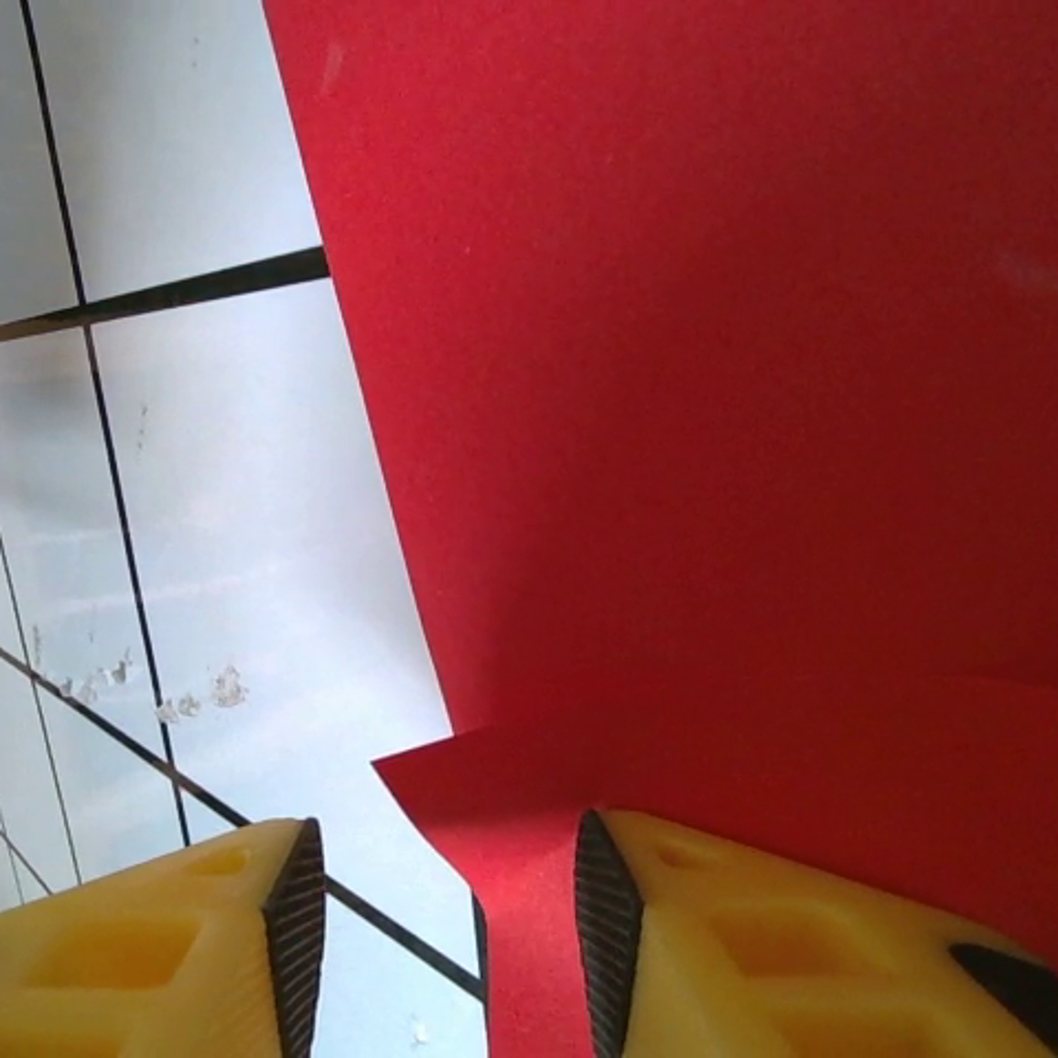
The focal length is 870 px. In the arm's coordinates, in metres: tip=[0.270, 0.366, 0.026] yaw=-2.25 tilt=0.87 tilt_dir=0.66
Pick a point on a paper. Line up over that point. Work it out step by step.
Paper: at (721, 331)
Where the gripper would land: (495, 835)
Gap right in the picture ≈ 0.020 m
Gap up in the picture ≈ 0.055 m
Picture right, in the arm's axes = (cos(yaw), sin(yaw)) = (cos(-2.25), sin(-2.25)) = (-0.628, -0.778)
Picture up, in the arm's axes = (-sin(yaw), cos(yaw)) = (0.778, -0.628)
Move = gap right × picture right + gap up × picture up = 0.020 × (-0.628, -0.778) + 0.055 × (0.778, -0.628) = (0.030, -0.050) m
Target = tip + move = (0.270, 0.366) + (0.030, -0.050) = (0.300, 0.316) m
Distance to move = √(0.030² + (-0.050)²) = 0.058 m
Lined up to begin with (within 0.02 m)? 0.058 ≥ 0.02, so no
